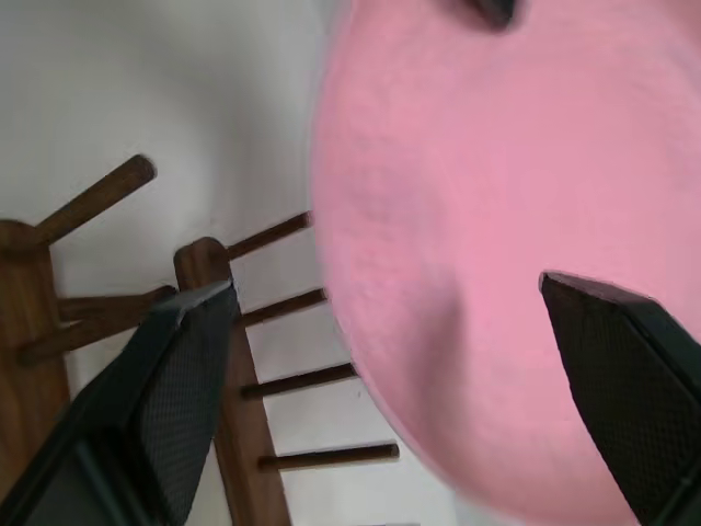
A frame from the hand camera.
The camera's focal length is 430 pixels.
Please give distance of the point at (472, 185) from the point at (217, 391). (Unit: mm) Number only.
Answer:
98
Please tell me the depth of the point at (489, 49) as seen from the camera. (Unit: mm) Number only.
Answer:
146
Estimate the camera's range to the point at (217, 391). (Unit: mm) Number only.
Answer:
88
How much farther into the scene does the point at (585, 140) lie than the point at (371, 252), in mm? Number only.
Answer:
43
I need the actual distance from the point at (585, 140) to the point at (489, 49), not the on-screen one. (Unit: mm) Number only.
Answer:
52
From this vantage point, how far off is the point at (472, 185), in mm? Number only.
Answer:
138
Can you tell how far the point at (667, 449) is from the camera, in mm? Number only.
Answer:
63
